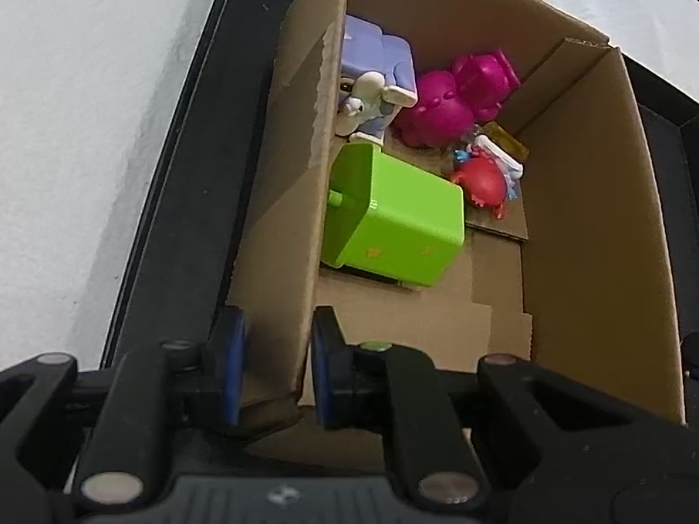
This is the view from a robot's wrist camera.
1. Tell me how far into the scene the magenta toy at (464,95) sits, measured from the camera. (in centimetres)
It's about 25.7 centimetres away.
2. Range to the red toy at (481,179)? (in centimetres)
Estimated at 25.6 centimetres.
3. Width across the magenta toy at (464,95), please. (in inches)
1.3 inches, roughly.
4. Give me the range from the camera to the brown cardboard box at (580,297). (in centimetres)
Close to 23.2 centimetres.
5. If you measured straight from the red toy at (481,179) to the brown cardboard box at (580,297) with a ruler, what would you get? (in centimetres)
I'd say 7.2 centimetres.
